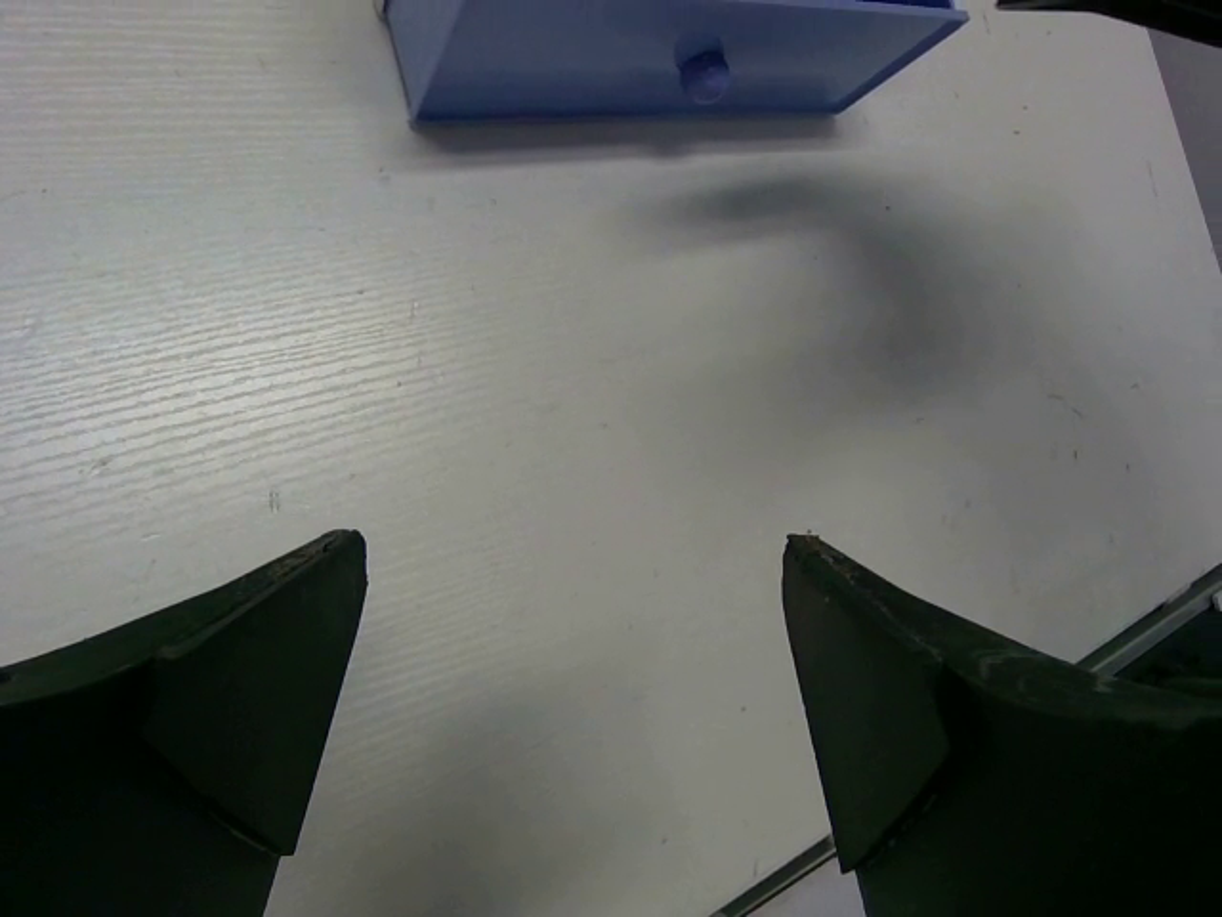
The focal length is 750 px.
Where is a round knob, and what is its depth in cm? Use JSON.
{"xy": [707, 71], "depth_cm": 28.7}
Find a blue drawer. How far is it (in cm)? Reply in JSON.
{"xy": [478, 58], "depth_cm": 24.8}
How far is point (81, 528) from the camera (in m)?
0.218
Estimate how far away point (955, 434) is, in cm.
38.8
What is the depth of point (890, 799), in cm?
9.4
